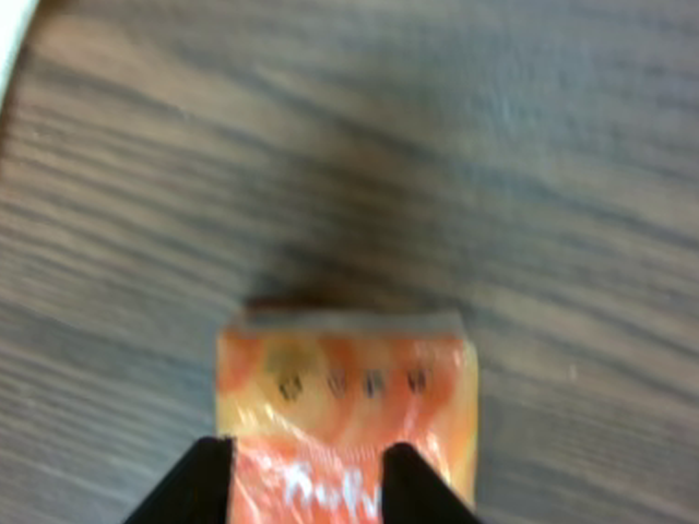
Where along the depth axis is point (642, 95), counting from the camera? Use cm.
13.1 centimeters
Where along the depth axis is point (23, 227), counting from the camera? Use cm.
14.3 centimeters
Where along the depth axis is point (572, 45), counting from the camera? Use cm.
13.0 centimeters
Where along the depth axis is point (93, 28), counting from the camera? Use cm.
13.5 centimeters
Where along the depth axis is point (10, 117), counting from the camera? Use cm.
13.9 centimeters
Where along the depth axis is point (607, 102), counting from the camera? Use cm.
13.1 centimeters
